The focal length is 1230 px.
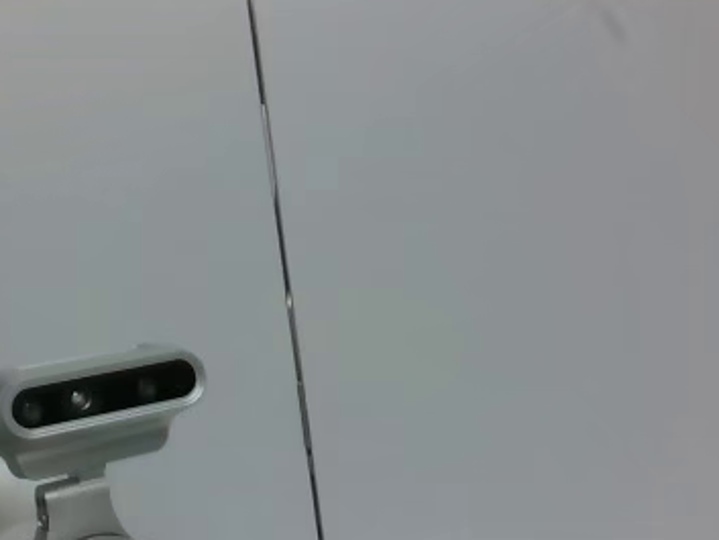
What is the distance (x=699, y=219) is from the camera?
0.846 metres

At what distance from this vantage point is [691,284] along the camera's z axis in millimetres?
847

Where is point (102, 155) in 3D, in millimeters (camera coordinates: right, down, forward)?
(-164, -73, 784)

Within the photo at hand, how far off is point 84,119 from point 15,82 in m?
0.048

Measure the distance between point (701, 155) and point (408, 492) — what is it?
0.974 ft

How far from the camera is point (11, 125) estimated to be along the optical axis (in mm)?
775

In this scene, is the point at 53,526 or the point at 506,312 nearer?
the point at 53,526

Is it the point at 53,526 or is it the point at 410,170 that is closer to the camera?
the point at 53,526

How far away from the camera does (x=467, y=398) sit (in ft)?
2.720

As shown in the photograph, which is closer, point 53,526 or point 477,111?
point 53,526

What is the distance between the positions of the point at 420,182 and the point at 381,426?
0.164 m

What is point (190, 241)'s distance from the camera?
0.796 metres

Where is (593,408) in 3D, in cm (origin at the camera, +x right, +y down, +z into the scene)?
(15.8, 9.4, 84.2)

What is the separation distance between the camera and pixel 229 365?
804 mm

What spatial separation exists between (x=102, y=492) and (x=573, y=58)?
1.585 ft

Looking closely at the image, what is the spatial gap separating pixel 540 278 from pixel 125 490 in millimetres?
309

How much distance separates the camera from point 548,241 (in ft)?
2.727

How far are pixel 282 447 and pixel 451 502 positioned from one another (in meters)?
0.121

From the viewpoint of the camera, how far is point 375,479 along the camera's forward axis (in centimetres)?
82.3

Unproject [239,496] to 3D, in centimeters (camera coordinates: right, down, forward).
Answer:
(-8.0, 15.0, 80.9)

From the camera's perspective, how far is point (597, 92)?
2.724 ft
